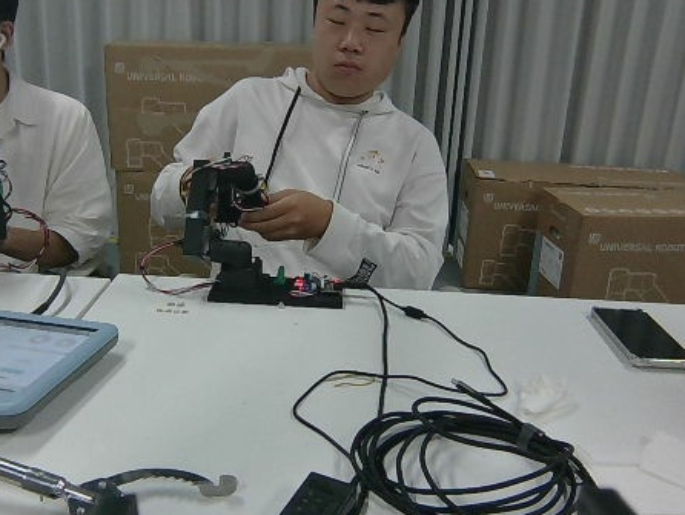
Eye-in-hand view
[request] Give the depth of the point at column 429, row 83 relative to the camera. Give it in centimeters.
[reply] About 315.4 centimeters.
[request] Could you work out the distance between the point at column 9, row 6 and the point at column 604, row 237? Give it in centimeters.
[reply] roughly 198.1 centimeters
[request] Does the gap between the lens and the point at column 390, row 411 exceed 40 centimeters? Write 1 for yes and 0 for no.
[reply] 1
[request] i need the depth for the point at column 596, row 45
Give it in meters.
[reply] Roughly 3.107 meters from the viewpoint.
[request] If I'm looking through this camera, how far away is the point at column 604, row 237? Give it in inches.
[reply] Estimated at 99.0 inches.
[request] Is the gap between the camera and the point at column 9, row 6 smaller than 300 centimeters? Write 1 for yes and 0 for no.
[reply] 1
